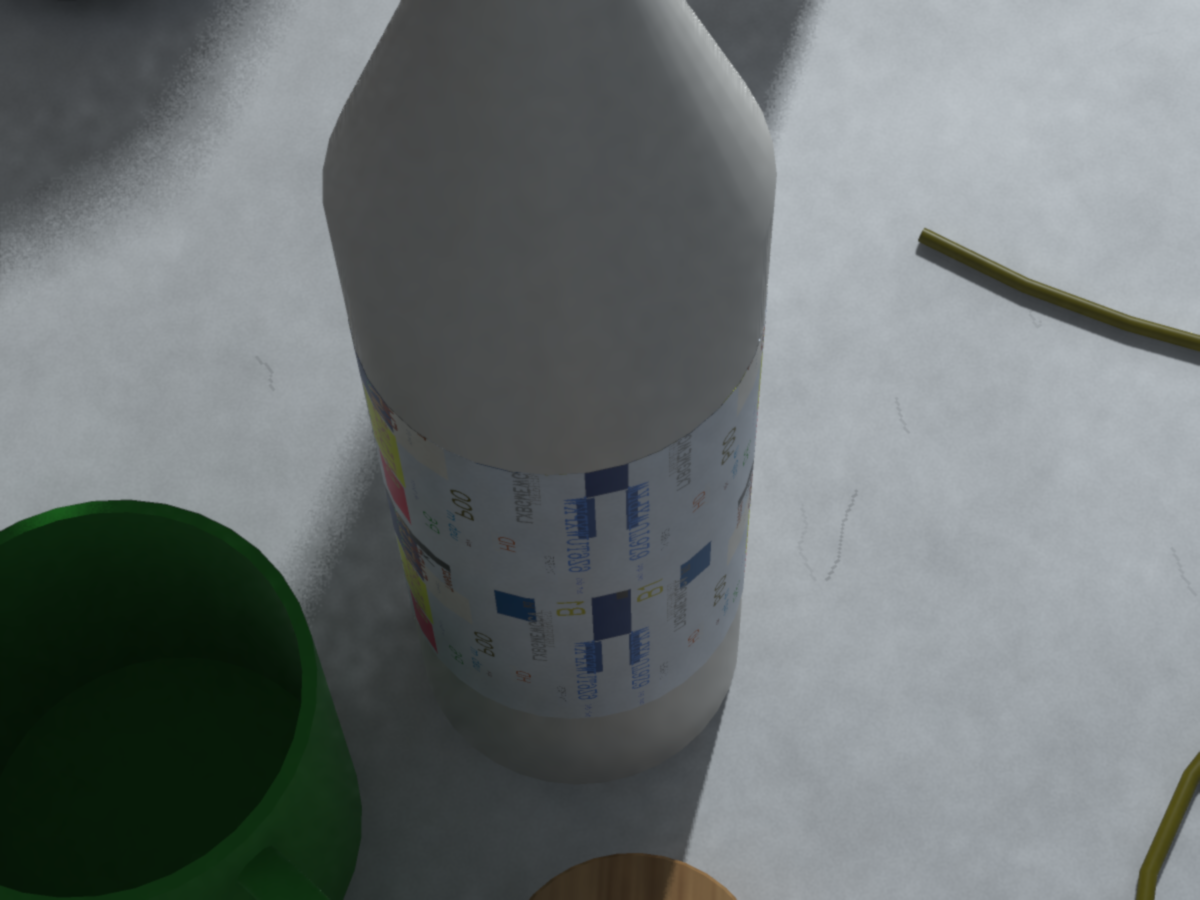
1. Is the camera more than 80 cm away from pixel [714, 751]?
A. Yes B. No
B
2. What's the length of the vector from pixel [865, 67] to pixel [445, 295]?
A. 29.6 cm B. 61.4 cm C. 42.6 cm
A
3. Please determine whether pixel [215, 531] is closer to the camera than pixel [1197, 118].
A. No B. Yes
B
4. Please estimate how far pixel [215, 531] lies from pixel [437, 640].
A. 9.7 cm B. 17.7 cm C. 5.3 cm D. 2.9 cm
C
